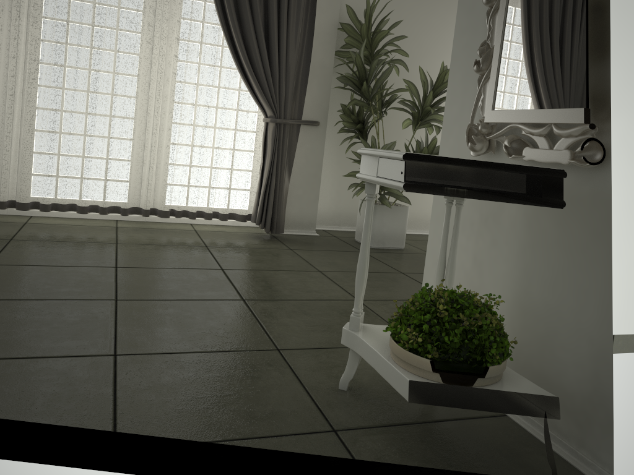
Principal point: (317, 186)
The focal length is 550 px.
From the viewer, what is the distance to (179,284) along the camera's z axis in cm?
282

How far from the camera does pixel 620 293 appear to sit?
274cm

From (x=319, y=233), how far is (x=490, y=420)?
10.4 feet

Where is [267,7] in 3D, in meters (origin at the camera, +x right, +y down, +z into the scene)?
(-0.39, -1.39, 4.24)

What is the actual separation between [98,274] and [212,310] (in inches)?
30.2

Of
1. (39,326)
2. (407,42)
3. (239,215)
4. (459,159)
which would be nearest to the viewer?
(459,159)

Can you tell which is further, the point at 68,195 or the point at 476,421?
the point at 68,195

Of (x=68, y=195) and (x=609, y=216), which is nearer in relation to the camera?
(x=609, y=216)

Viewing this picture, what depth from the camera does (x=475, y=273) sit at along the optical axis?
201cm

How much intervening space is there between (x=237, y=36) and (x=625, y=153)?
105 inches

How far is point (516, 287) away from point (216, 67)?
3126 millimetres

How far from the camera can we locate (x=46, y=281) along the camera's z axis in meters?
2.62

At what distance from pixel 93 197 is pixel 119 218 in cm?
38

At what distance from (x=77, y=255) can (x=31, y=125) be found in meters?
1.21

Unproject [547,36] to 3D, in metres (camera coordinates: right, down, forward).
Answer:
(0.70, -0.46, 1.66)

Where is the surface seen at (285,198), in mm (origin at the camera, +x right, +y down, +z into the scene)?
(-258, 100, 4421)

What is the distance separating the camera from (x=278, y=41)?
4.21m

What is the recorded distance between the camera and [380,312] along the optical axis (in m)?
2.72

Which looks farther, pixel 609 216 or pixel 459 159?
pixel 459 159

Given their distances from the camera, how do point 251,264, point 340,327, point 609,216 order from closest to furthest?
point 609,216, point 340,327, point 251,264

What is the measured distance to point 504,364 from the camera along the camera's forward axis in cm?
149

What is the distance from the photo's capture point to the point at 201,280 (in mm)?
2930

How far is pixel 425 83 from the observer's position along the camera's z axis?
180 inches
